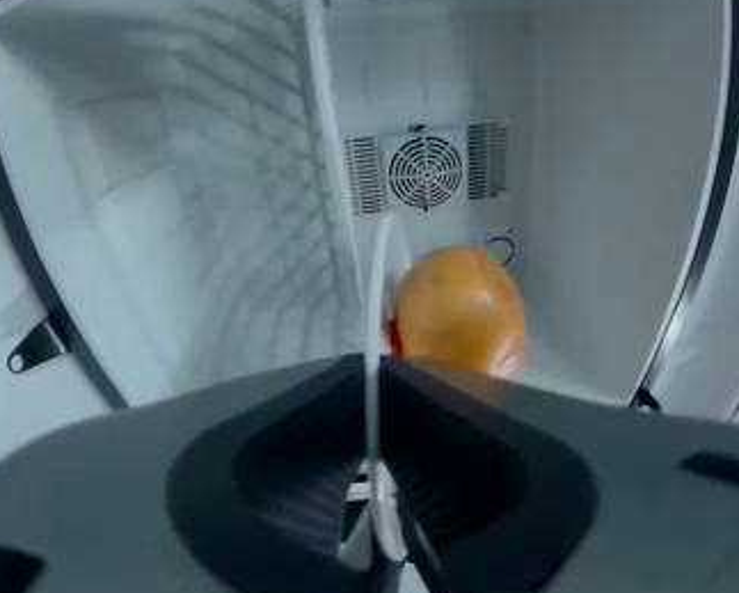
Would you say point (593,312) sits under 77 centimeters away from the camera?
Yes
Range to point (346,10)? No need to be exact.
24 centimeters
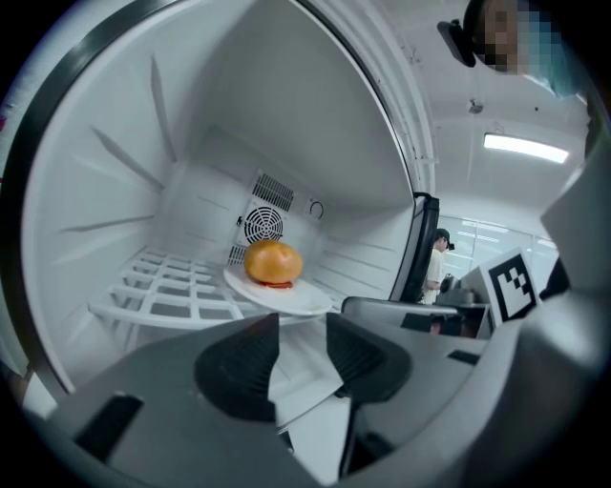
Would you say point (222,179) sits under 50 centimeters away from the camera?
Yes
Range to point (254,230)? No need to be exact.
26 centimeters
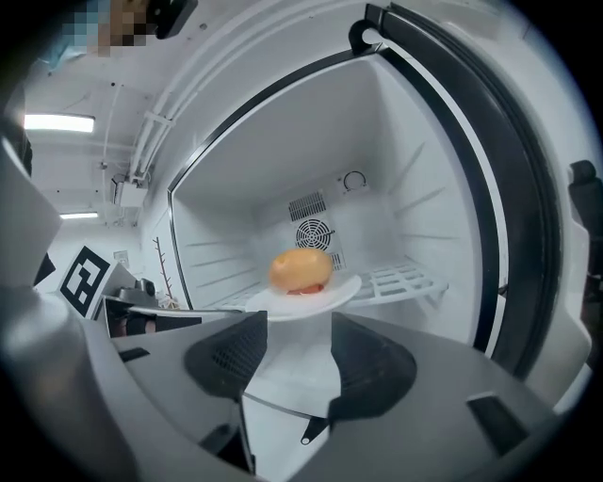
Would you say point (308,342) sits under 50 centimeters away from the camera?
Yes
Range to point (231,166)? No need to be exact.
20 centimeters
